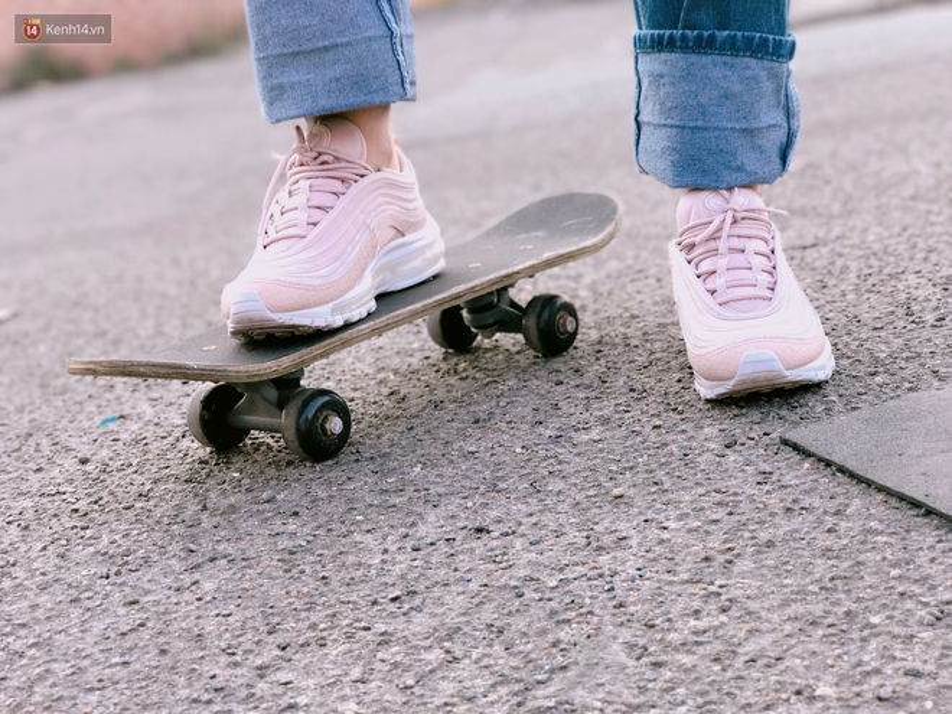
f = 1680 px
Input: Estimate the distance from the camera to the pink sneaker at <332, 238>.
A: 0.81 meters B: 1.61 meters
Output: B
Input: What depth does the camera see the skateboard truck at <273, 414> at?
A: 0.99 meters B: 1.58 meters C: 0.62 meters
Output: B
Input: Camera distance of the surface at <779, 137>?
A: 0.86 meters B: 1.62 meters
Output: B
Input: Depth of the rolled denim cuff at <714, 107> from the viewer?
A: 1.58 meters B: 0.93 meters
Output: A
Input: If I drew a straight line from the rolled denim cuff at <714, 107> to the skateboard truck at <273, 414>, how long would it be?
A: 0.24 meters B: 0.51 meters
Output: B
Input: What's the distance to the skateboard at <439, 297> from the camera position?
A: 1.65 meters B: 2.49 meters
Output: A
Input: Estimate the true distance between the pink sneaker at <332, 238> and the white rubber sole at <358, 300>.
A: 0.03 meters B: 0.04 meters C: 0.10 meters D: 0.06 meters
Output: D
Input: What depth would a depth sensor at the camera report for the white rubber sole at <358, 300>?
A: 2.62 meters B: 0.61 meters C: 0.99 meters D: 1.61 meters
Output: D
